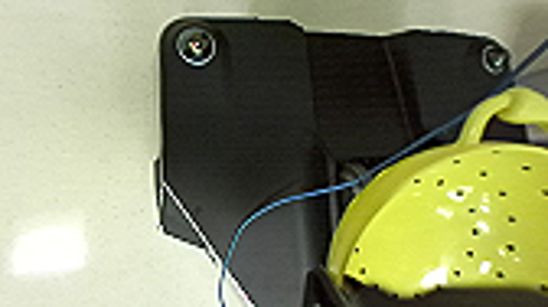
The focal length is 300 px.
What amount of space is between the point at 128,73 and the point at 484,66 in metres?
0.750

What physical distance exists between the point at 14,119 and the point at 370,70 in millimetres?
760

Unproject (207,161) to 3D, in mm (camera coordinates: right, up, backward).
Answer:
(-94, -11, -419)

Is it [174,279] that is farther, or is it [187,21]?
[174,279]

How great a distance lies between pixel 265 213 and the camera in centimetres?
41.3

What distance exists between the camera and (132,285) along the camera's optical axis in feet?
2.178

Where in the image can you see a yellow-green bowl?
(458, 220)

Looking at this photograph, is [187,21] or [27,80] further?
[27,80]

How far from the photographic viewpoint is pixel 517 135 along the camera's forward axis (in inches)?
21.67

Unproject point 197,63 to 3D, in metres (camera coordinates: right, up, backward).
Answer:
(-0.114, 0.134, -0.441)

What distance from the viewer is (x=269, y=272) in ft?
1.319

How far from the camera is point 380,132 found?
519mm

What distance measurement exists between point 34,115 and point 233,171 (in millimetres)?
540

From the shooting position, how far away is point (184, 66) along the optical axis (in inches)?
17.25

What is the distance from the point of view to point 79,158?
0.665m

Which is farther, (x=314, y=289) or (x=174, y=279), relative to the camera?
(x=174, y=279)

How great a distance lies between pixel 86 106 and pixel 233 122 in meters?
0.442

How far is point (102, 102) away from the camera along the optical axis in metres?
0.680
